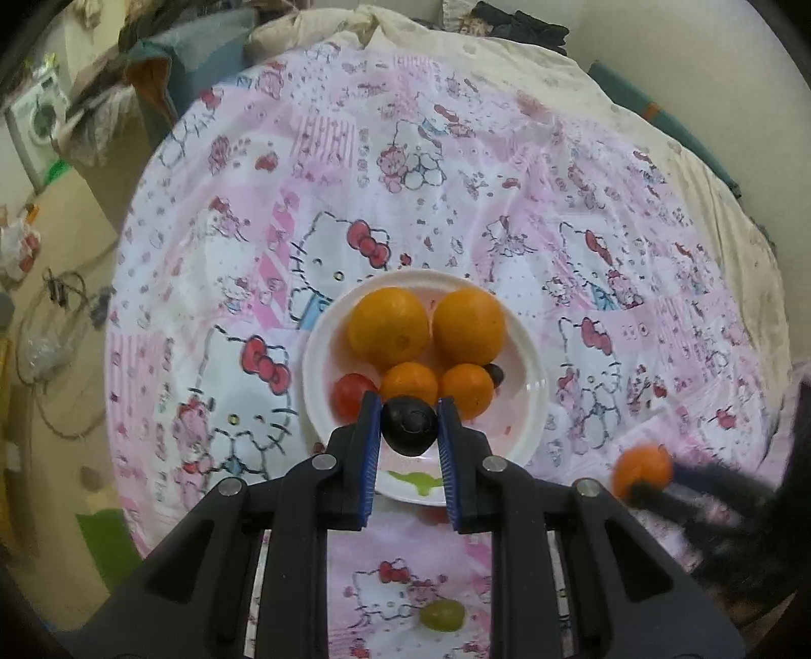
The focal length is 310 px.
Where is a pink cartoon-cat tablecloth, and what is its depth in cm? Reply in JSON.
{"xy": [431, 192], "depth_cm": 33.2}
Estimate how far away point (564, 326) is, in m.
0.293
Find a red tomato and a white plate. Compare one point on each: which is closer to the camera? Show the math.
Red tomato: pixel (349, 393), depth ≈ 21.1 cm
White plate: pixel (527, 355), depth ≈ 26.7 cm
Comparison: 21.1 < 26.7
Closer: red tomato
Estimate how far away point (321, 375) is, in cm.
22.1
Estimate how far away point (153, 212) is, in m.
0.225
